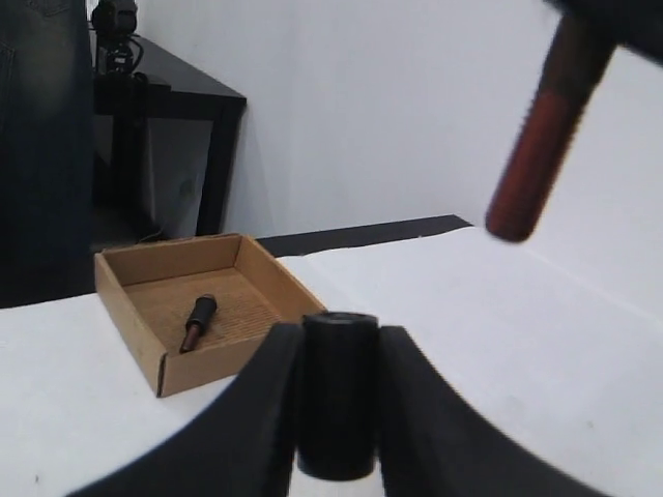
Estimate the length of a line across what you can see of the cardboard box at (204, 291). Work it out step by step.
Physical size ~ 16.2 cm
Edges: (123, 337), (271, 255)
Apparent size = sqrt((271 - 123)**2 + (337 - 255)**2) = 169 px
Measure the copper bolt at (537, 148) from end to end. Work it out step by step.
Physical size ~ 3.7 cm
Edges: (498, 238), (590, 28)
Apparent size = sqrt((590 - 498)**2 + (238 - 28)**2) = 229 px
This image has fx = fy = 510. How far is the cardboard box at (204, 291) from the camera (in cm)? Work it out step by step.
Distance = focal length * physical size / apparent size = 510 * 16.2 / 169 = 48.9 cm
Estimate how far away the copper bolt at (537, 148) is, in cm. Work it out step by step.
Distance = focal length * physical size / apparent size = 510 * 3.7 / 229 = 8.2 cm
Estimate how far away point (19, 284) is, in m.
0.462
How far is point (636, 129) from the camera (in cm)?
68.8
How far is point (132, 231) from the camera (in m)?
2.051
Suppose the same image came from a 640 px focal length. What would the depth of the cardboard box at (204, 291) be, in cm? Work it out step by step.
Distance = focal length * physical size / apparent size = 640 * 16.2 / 169 = 61.3 cm
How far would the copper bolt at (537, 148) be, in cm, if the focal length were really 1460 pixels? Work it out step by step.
Distance = focal length * physical size / apparent size = 1460 * 3.7 / 229 = 23.6 cm
